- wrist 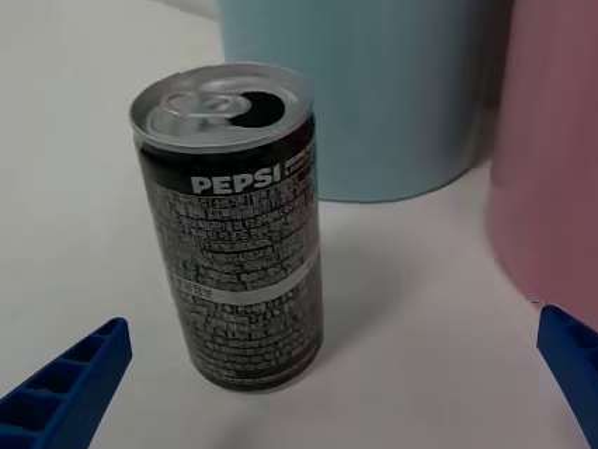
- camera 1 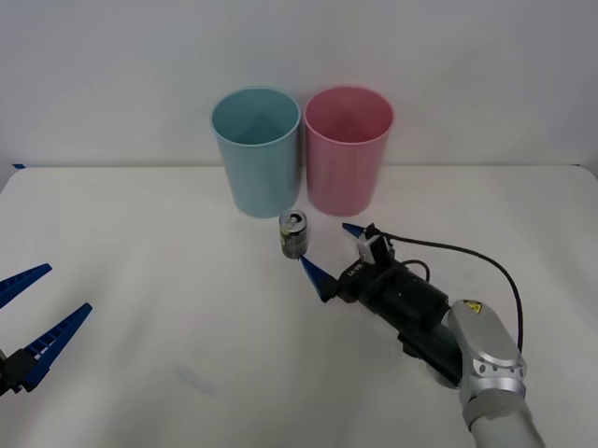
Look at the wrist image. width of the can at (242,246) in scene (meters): 0.05
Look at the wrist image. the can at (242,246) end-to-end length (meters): 0.11
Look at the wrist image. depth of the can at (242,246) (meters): 0.16
